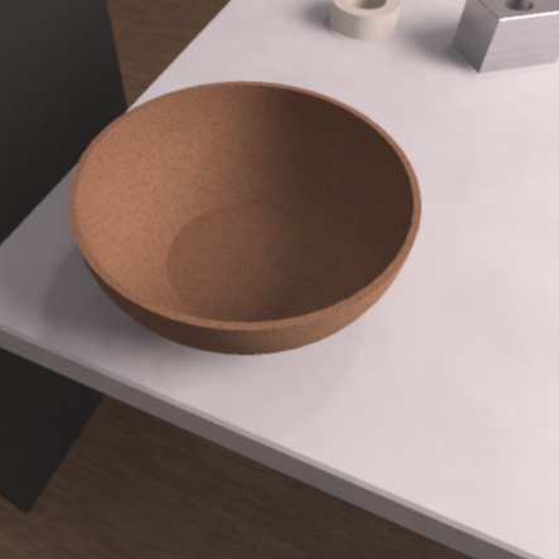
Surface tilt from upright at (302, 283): 90°
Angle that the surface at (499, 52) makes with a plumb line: 0°
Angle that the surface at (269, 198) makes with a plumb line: 56°
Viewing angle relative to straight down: 37°
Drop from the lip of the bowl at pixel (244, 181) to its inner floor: 2.2 inches
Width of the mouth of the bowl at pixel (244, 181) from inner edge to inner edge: 6.0 inches
